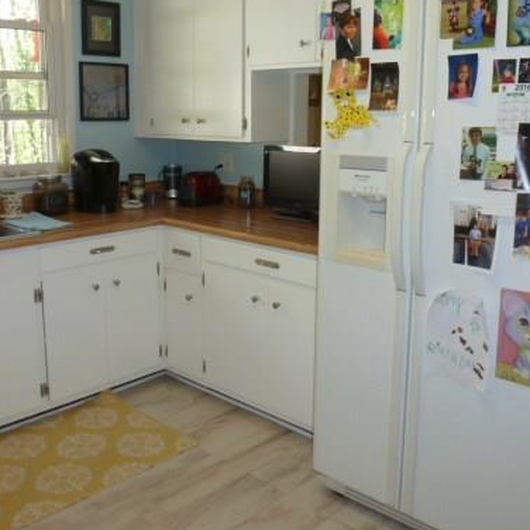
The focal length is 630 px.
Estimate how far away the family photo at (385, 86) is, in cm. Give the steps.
Endpoints: (385, 62), (383, 110)
True size ~ 15.7 cm
Size in the image = sqrt((385 - 383)**2 + (110 - 62)**2) = 48 px
Distance = focal length * true size / size in the image = 630 * 15.7 / 48 = 206.1 cm
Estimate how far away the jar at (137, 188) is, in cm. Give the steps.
Endpoints: (137, 172), (137, 200)
True size ~ 16.3 cm
Size in the image = 200 - 172 = 28 px
Distance = focal length * true size / size in the image = 630 * 16.3 / 28 = 366.8 cm
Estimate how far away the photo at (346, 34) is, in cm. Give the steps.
Endpoints: (347, 2), (347, 59)
True size ~ 18.9 cm
Size in the image = 59 - 2 = 57 px
Distance = focal length * true size / size in the image = 630 * 18.9 / 57 = 208.9 cm
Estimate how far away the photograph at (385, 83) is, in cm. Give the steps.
Endpoints: (385, 62), (383, 111)
True size ~ 15.8 cm
Size in the image = sqrt((385 - 383)**2 + (111 - 62)**2) = 49 px
Distance = focal length * true size / size in the image = 630 * 15.8 / 49 = 203.1 cm
